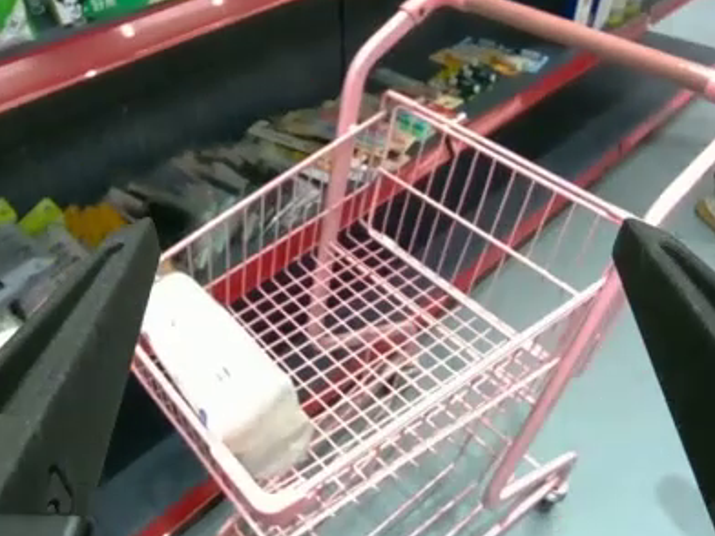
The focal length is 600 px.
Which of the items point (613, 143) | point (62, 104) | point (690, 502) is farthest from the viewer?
point (613, 143)

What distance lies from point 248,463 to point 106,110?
688 mm

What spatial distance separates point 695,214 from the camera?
1834 mm

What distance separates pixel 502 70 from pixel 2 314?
1.104 metres

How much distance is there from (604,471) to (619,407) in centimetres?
16.6

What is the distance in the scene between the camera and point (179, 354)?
51.0 cm

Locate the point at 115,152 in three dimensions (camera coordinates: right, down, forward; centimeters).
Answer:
(-41.2, -19.8, 100.2)

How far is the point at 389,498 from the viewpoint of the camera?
1.174 metres

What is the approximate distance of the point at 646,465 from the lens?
128.6 centimetres

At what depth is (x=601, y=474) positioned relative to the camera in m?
1.272

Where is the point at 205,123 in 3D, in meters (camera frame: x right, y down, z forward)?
(-0.285, -0.272, 1.105)

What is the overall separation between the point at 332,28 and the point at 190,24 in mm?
636

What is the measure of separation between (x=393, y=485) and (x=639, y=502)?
20.00 inches

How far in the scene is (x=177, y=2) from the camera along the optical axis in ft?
2.049

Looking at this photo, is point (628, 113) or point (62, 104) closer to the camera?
point (62, 104)

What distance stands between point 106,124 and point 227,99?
23.9 centimetres

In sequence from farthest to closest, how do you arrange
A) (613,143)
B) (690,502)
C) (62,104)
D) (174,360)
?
(613,143), (690,502), (62,104), (174,360)

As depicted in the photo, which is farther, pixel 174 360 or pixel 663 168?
pixel 663 168

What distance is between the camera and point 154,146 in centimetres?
105.2

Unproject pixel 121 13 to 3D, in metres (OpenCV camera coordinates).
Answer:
(-0.241, -0.260, 0.596)

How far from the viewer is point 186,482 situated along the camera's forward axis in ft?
3.558

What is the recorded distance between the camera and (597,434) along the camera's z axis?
52.41 inches

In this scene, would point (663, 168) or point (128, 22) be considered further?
point (663, 168)
